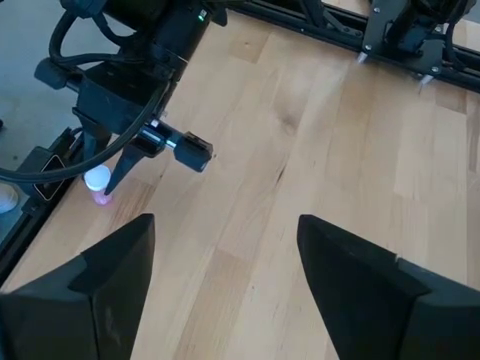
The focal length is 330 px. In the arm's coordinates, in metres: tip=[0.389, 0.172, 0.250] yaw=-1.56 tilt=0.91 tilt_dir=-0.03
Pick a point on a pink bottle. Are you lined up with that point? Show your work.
Pink bottle: pixel (103, 174)
Where the gripper would land if lowered straight down: (190, 329)
Offset right in the picture ≈ -0.096 m
Offset up in the picture ≈ 0.137 m
Picture right, in the arm's axes = (cos(yaw), sin(yaw)) = (cos(-1.56), sin(-1.56)) = (0.011, -1.000)
Picture up, in the arm's axes = (-sin(yaw), cos(yaw)) = (1.000, 0.011)
Move = offset right × picture right + offset up × picture up = -0.096 × (0.011, -1.000) + 0.137 × (1.000, 0.011) = (0.136, 0.098) m
New position = tip + move = (0.389, 0.172) + (0.136, 0.098) = (0.525, 0.270) m
Length of the move = √(0.136² + 0.098²) = 0.168 m
Lined up (within 0.02 m)? 0.168 ≥ 0.02, so no
